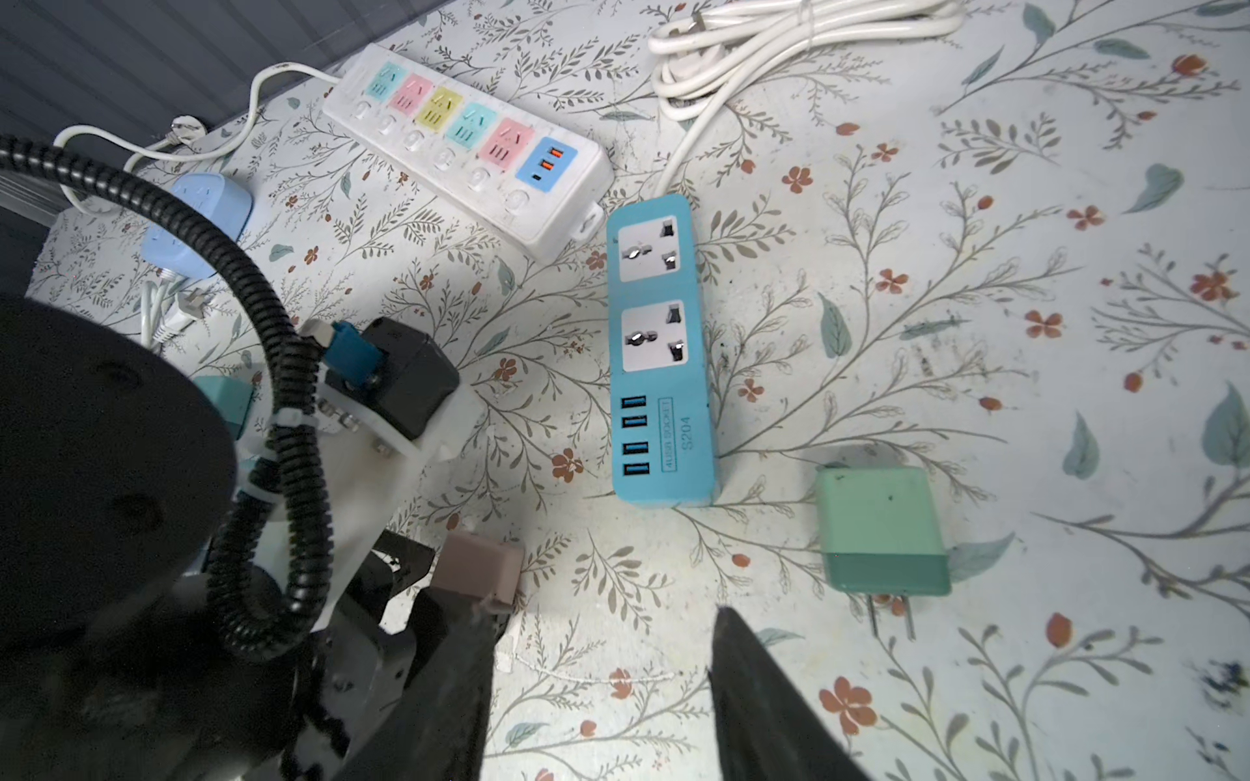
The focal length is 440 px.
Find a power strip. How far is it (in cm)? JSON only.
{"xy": [510, 166], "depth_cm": 29.9}
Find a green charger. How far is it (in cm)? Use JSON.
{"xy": [883, 548], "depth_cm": 17.1}
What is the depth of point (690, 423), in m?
0.207
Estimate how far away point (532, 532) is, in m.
0.249
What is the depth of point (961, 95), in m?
0.241
